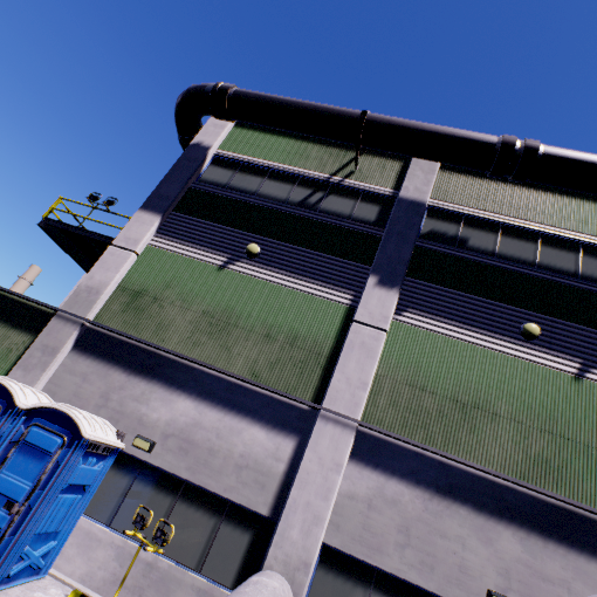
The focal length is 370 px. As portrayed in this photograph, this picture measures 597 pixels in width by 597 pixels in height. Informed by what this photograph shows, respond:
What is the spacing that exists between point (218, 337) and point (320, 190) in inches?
246

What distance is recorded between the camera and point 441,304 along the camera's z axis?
10.3m

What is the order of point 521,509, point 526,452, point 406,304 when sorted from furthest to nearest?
point 406,304
point 526,452
point 521,509

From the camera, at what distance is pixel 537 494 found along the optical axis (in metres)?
7.87

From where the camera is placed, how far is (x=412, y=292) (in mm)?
10573

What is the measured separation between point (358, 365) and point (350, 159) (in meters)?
7.83

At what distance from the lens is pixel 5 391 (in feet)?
26.4

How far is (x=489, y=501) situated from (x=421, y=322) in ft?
14.4

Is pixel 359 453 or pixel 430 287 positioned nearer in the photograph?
pixel 359 453

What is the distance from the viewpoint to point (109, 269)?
455 inches

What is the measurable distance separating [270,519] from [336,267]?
6729 millimetres

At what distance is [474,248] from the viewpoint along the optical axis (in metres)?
11.3

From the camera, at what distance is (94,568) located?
26.0 ft

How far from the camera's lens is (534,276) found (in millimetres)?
10509

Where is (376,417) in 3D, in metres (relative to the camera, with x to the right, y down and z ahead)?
(1.89, 2.86, 8.95)

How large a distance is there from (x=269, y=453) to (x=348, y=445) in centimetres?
184

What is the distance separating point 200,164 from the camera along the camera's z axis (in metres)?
13.7

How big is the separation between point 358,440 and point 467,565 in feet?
10.3

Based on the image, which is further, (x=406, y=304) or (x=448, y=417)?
(x=406, y=304)

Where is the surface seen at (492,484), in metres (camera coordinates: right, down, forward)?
(4.26, 4.07, 8.04)

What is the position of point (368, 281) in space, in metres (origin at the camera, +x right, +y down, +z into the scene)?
(2.00, -0.48, 10.62)

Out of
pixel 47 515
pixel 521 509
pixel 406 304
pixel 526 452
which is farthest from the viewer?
pixel 406 304
